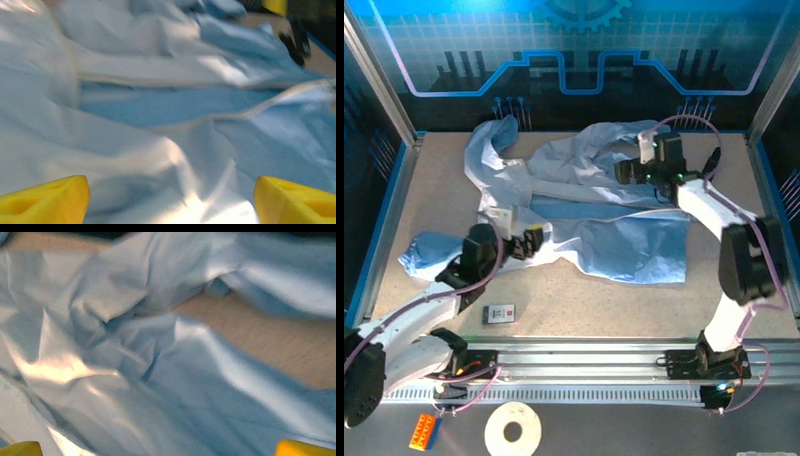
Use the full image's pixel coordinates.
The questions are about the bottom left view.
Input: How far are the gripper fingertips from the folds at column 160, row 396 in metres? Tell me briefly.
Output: 0.143 metres from the fingertips.
